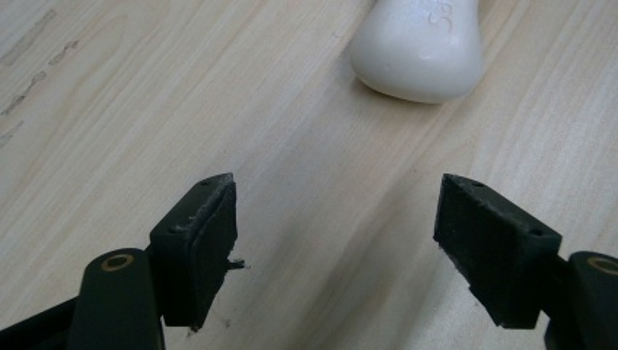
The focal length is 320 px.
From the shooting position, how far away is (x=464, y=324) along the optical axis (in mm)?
121

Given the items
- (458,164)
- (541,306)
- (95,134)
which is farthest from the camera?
(95,134)

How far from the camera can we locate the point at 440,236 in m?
0.10

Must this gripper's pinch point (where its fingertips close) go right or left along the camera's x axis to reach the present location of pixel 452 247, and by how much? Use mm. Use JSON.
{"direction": "right", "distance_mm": 31}

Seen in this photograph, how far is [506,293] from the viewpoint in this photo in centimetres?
6.9

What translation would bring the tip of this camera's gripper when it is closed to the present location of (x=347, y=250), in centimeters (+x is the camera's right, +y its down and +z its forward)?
(0.6, 2.4, 1.8)

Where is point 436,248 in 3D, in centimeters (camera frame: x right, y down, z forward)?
(5.2, 3.0, 12.8)

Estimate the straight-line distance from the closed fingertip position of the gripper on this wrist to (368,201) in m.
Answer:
0.03

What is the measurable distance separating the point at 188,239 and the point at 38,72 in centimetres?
16.9

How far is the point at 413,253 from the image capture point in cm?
12.8

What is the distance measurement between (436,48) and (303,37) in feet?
0.22

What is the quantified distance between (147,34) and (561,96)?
0.20 meters

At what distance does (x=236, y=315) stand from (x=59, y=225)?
0.311 feet

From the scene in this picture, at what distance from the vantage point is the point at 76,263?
14.1 cm

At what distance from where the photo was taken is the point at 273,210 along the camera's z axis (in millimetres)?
138

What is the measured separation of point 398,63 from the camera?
11.9 centimetres

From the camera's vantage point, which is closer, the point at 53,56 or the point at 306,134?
the point at 306,134

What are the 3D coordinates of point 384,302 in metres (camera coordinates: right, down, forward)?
(0.030, 0.051, 0.125)

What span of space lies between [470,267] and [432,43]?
0.08 m

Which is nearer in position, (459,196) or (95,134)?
(459,196)

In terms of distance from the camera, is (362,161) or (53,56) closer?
(362,161)

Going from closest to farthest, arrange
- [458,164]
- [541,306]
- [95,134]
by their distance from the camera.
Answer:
1. [541,306]
2. [458,164]
3. [95,134]

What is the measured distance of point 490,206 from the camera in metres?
0.08

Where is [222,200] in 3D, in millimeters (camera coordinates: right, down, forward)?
(-24, 7, 86)

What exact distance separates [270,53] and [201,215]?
0.11 m

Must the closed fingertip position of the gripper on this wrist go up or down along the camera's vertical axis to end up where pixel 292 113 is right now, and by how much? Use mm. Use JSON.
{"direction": "up", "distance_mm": 36}

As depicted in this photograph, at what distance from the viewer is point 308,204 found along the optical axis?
0.14 meters
